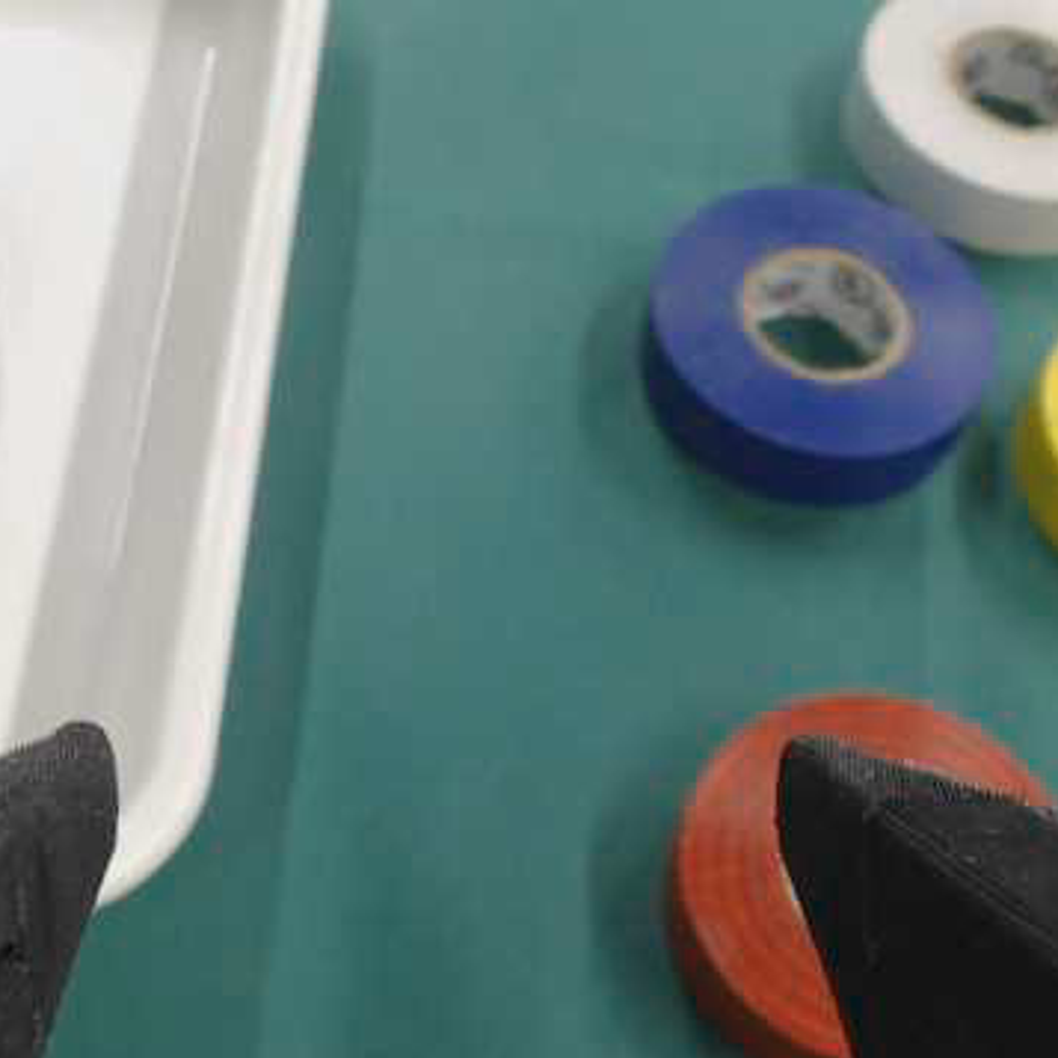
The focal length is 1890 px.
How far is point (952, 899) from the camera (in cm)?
12.6
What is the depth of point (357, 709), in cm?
36.2
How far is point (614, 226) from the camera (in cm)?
43.1
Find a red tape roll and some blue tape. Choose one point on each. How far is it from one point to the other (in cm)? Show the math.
Red tape roll: at (739, 932), depth ≈ 32.8 cm
Blue tape: at (798, 437), depth ≈ 38.3 cm
Gap across the image ≈ 9.6 cm
Depth gap = 38.3 − 32.8 = 5.5 cm
Total distance = √(gap across the image² + depth gap²) = √(9.6² + 5.5²) = 11.1 cm
